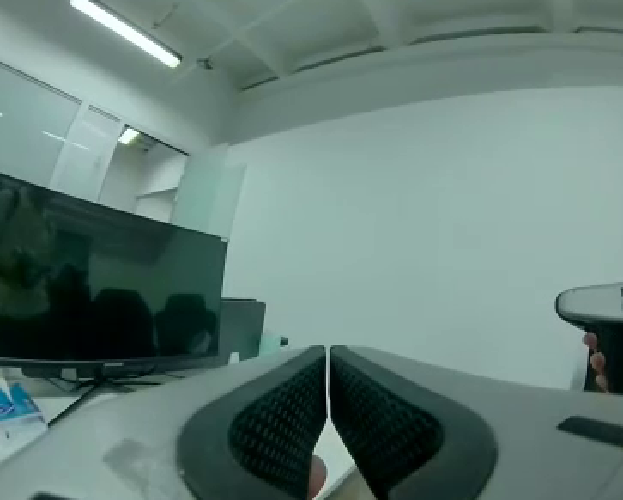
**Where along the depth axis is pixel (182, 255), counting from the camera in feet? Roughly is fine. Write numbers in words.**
Two feet

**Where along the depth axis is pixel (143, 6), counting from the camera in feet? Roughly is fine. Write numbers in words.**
Six feet

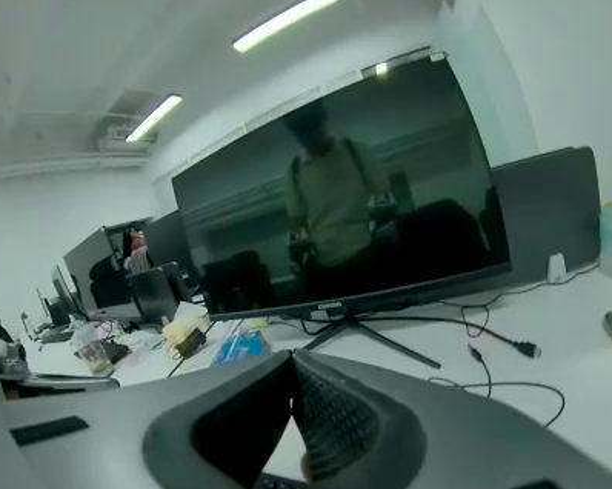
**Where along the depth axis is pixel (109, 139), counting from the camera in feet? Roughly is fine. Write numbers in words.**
Nine feet

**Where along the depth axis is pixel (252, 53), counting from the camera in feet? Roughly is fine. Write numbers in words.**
Eight feet

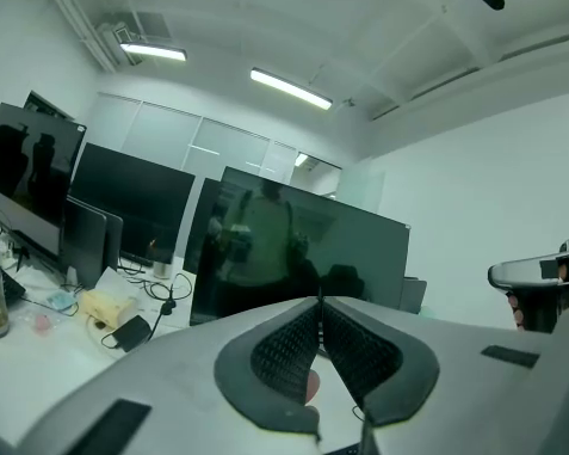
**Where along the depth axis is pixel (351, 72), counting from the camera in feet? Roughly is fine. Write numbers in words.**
Six feet

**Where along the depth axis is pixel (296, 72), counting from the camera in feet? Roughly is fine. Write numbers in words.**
Eight feet

